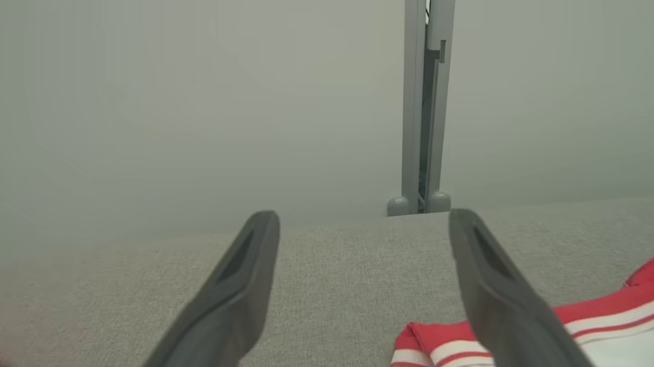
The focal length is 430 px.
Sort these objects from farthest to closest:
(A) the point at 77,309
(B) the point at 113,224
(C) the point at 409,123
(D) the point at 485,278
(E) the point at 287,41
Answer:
(B) the point at 113,224, (C) the point at 409,123, (E) the point at 287,41, (A) the point at 77,309, (D) the point at 485,278

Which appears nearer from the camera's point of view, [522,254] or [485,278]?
[485,278]

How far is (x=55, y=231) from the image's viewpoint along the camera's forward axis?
2.578 feet

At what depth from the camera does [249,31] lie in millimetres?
630

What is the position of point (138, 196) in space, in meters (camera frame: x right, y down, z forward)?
(-0.318, 0.023, 0.753)

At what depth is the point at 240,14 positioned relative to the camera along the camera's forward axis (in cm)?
61.9

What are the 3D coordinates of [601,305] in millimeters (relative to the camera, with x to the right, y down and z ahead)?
(169, 76, 243)

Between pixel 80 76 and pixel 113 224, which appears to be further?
pixel 113 224

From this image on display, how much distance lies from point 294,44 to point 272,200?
0.27 m

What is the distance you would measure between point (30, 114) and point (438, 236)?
646 millimetres

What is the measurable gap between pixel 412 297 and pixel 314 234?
146 millimetres

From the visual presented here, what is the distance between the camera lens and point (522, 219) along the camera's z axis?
1.426ft

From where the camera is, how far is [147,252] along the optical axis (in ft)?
1.45

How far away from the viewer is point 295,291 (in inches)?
13.73

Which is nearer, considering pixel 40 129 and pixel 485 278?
pixel 485 278

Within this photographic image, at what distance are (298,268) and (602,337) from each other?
241 millimetres

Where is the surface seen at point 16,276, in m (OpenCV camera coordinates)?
(-0.301, 0.091, 0.432)

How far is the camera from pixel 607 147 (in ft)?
2.33

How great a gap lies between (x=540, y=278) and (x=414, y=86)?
0.41 meters

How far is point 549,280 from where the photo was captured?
1.073ft

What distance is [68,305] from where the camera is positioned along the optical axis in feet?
1.21

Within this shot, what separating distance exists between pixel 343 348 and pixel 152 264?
0.22 m

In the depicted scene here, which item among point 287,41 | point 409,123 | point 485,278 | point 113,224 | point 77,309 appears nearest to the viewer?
point 485,278
